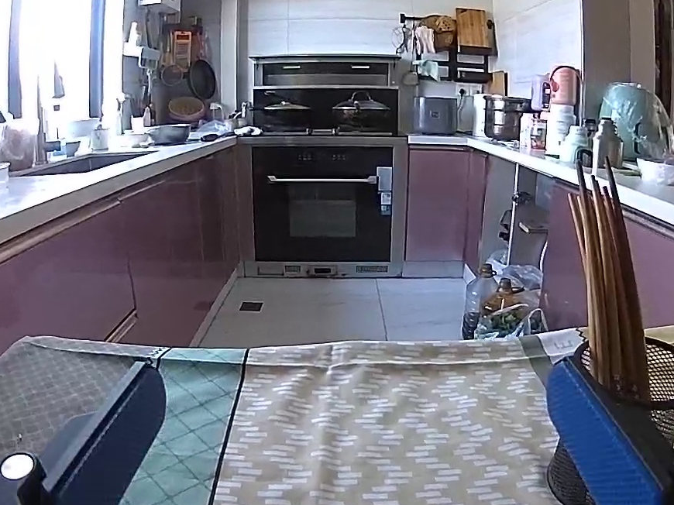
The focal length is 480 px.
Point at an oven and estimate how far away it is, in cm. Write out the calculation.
Position in the image: (325, 204)
Endpoints: (252, 204), (404, 206)
Apparent span = sqrt((404 - 252)**2 + (206 - 204)**2) = 152 px
Real span ~ 82.1 cm
Depth = focal length * real span / apparent span = 480 * 82.1 / 152 = 259.3 cm
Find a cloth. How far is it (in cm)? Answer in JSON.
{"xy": [376, 503], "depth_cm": 27.1}
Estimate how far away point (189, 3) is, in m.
2.720
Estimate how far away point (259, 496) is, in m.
0.272
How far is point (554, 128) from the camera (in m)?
1.844
